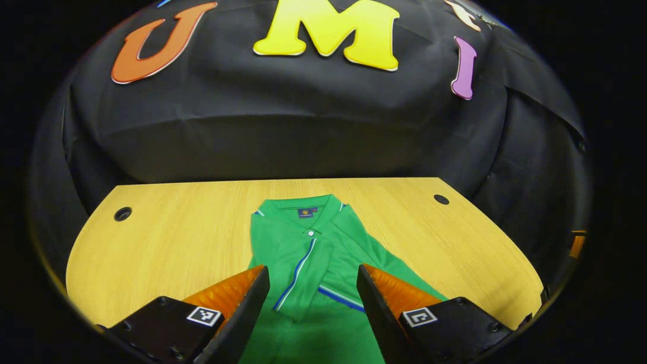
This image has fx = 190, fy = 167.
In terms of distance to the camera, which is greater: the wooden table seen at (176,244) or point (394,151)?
point (394,151)
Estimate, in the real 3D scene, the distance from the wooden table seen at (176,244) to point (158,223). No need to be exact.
approximately 9 cm
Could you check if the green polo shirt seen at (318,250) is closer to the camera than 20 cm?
nope
